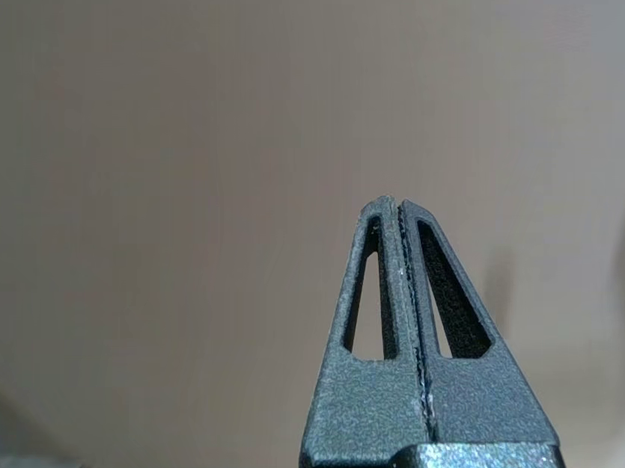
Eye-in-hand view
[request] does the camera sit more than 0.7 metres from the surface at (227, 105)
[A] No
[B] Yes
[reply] [A]
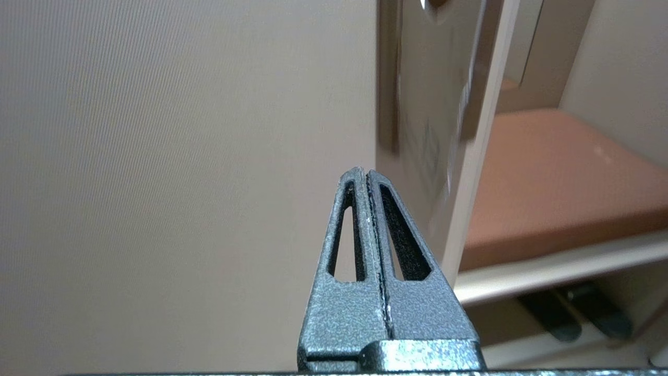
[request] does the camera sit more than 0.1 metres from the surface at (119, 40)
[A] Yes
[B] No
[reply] [A]
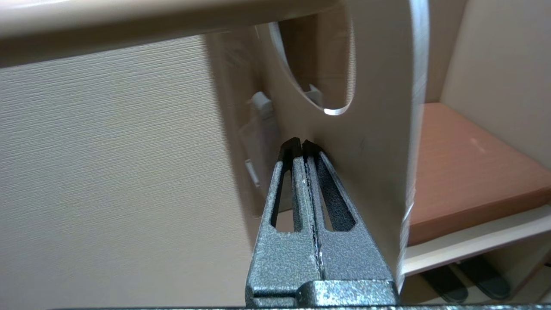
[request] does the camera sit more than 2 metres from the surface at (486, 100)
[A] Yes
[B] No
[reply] [B]
